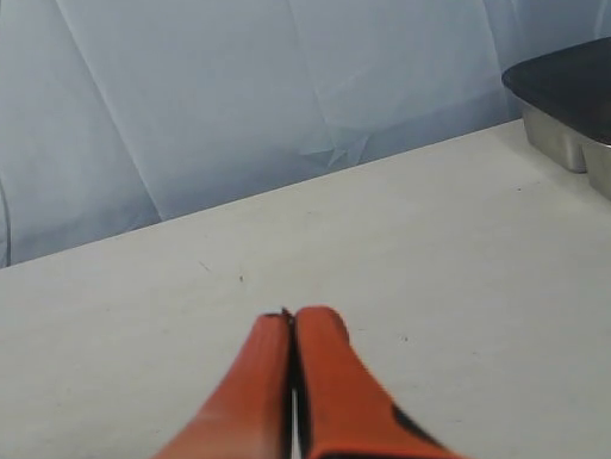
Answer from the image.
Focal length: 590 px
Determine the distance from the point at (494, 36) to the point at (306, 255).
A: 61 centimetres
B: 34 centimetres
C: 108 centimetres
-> B
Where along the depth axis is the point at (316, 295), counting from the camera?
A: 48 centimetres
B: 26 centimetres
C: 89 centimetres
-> A
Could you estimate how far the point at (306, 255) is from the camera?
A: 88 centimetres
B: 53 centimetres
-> B
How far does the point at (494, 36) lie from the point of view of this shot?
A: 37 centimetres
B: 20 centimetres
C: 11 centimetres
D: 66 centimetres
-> D
